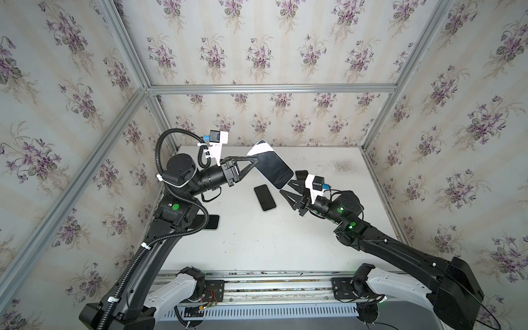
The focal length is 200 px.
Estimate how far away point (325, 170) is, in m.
1.131
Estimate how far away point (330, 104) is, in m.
1.099
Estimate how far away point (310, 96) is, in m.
1.072
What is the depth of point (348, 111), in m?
1.127
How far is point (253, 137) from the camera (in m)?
1.236
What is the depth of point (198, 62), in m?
0.935
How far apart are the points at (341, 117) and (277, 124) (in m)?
0.369
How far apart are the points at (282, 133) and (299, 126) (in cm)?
11.3
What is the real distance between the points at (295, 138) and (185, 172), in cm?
91.7
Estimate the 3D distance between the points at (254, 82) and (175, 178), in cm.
75.6
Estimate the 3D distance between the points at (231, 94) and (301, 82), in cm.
36.5
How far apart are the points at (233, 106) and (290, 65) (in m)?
0.362
